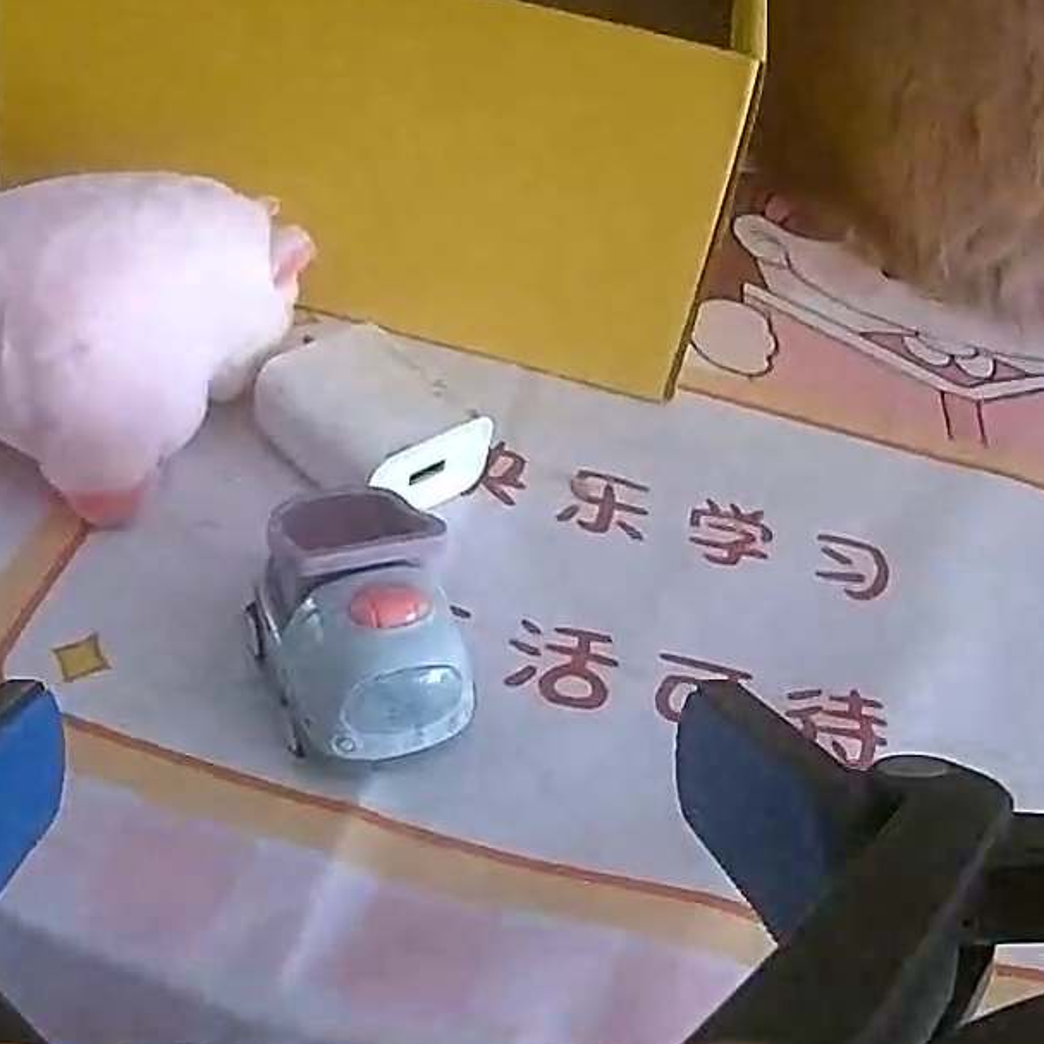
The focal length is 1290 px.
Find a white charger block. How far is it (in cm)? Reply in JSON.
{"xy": [363, 411], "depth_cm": 33.4}
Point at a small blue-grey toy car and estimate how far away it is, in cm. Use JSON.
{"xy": [363, 638], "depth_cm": 25.8}
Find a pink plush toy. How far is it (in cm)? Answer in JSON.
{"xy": [97, 317], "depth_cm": 29.8}
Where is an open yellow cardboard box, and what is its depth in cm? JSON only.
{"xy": [353, 93], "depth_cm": 36.0}
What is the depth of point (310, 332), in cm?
40.2
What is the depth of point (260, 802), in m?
0.266
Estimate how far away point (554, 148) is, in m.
0.352
